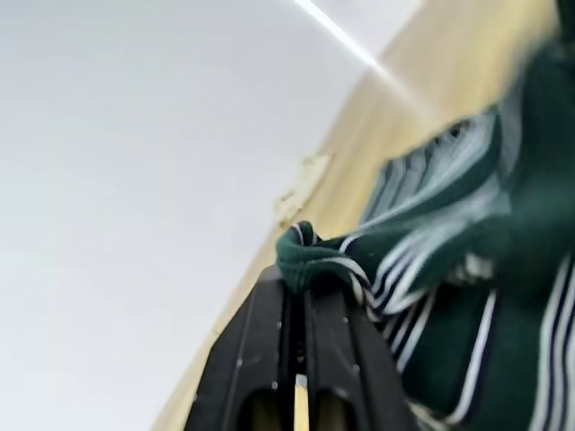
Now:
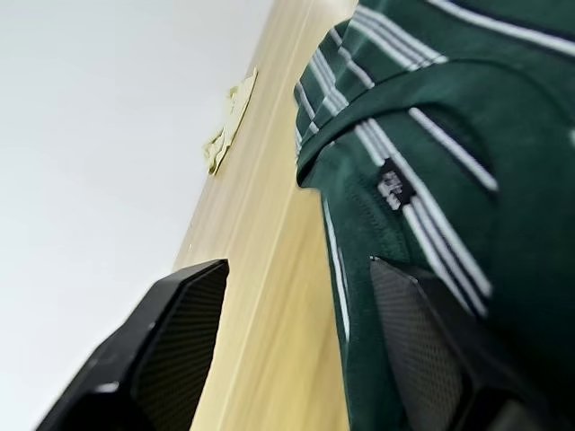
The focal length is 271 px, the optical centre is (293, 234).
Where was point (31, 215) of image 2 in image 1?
[155, 246]
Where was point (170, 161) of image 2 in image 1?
[261, 220]
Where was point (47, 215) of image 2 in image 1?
[165, 248]
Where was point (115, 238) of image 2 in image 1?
[206, 275]
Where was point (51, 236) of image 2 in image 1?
[163, 265]
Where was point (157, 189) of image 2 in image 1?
[246, 241]
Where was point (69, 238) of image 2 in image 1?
[175, 269]
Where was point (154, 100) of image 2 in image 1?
[260, 172]
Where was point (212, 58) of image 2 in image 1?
[310, 146]
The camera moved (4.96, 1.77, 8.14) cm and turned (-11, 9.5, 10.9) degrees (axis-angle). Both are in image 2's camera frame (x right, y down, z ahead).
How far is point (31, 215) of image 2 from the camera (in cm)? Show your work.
Match in image 1: (155, 246)
Lens distortion: small
Corrected for the turn = (155, 246) rotated by (11, -9.5, -10.9) degrees = (93, 226)
Parallax in x = 93 - 31 = 62 px
Pixels from centre = 93 - 293 = -200 px
Depth = (focal length * move right - pixels from centre * move ahead) / parallax = (271 * 4.96 - (-200) * 8.14) / 62 = (1344.16 - (-1628)) / 62 = 2972.16 / 62 = 47.9 cm
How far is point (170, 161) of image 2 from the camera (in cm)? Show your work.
Match in image 1: (261, 220)
Lens distortion: small
Corrected for the turn = (261, 220) rotated by (11, -9.5, -10.9) degrees = (205, 177)
Parallax in x = 205 - 170 = 35 px
Pixels from centre = 205 - 293 = -88 px
Depth = (focal length * move right - pixels from centre * move ahead) / parallax = (271 * 4.96 - (-88) * 8.14) / 35 = (1344.16 - (-716.32)) / 35 = 2060.48 / 35 = 58.9 cm
